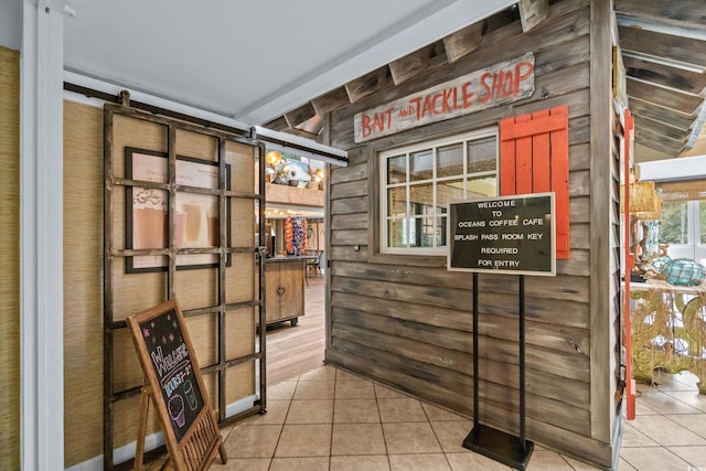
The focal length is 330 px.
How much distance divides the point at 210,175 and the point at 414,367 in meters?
2.28

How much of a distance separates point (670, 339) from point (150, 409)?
4.21 metres

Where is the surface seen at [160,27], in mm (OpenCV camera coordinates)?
(-1019, -1104, 1739)

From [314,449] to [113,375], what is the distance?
1291mm

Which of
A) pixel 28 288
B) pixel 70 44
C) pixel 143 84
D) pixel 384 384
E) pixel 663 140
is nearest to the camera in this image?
pixel 28 288

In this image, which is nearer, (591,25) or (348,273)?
(591,25)

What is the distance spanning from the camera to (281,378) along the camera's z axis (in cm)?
326

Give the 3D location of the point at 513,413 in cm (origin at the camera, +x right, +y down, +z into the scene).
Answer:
(112, 124, 229)

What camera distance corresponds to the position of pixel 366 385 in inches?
122

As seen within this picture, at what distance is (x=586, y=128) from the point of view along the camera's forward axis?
2.02 meters

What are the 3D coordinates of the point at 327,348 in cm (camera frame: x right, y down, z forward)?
(-29, 124, 363)

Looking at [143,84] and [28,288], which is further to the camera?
[143,84]

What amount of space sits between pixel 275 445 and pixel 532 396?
1753 mm

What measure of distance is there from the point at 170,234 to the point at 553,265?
229 cm

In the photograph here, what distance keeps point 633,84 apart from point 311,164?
18.8ft

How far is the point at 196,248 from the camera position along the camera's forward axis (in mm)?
2213

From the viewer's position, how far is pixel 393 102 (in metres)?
2.98

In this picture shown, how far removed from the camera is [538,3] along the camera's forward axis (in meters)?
2.06

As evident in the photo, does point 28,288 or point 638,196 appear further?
point 638,196

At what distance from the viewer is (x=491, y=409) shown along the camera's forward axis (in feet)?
7.89

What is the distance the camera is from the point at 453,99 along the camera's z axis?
2.59 m

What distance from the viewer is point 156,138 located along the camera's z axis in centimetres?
208

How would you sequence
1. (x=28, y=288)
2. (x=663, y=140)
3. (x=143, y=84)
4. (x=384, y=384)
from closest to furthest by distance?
(x=28, y=288) → (x=143, y=84) → (x=384, y=384) → (x=663, y=140)
